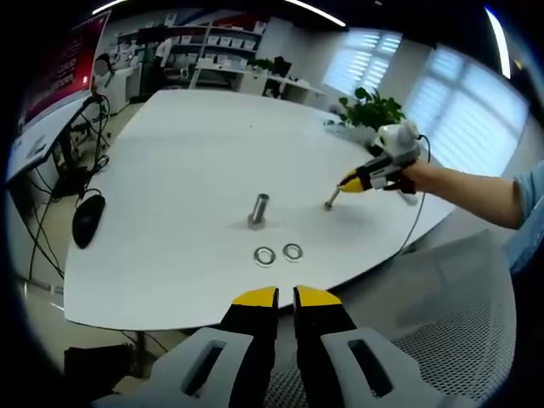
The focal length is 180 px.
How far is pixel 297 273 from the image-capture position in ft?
0.926

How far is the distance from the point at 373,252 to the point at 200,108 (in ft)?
2.708

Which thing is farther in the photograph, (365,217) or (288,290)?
(365,217)

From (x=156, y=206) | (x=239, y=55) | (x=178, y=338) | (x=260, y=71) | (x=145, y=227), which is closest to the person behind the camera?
(x=178, y=338)

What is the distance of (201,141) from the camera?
18.07 inches

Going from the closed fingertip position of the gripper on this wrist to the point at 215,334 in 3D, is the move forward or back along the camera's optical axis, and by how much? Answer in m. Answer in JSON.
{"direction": "back", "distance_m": 0.067}

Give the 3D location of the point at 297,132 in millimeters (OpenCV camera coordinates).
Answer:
(62, -320, 722)

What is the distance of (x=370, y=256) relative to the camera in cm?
36.0

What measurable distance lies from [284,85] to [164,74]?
2.964m

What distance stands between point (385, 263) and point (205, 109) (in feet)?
2.793

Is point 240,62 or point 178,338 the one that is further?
point 240,62

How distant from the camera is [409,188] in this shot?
30.8 cm

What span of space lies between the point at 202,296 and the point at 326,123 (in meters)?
0.919

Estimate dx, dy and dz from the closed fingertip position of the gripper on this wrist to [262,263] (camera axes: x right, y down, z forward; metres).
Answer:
(-0.030, 0.038, 0.152)

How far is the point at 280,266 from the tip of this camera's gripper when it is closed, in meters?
0.164

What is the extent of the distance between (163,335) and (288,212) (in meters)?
0.322

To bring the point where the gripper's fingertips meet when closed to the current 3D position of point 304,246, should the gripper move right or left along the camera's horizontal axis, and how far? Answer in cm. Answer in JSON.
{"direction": "right", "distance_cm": 4.3}

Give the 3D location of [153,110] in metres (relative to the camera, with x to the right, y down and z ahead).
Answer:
(-0.553, -0.415, 0.539)

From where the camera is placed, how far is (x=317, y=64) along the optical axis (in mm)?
3600

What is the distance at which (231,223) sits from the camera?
309 millimetres

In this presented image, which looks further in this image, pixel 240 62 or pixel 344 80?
pixel 344 80

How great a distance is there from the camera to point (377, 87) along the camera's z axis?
2.491 meters

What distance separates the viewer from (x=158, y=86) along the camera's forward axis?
2747 millimetres

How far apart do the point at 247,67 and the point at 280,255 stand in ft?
12.165

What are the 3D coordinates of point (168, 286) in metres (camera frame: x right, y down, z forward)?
(-0.159, 0.111, 0.197)

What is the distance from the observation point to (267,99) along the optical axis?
41.02 inches

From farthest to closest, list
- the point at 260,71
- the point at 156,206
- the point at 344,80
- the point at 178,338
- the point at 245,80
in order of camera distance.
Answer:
the point at 344,80
the point at 260,71
the point at 245,80
the point at 156,206
the point at 178,338
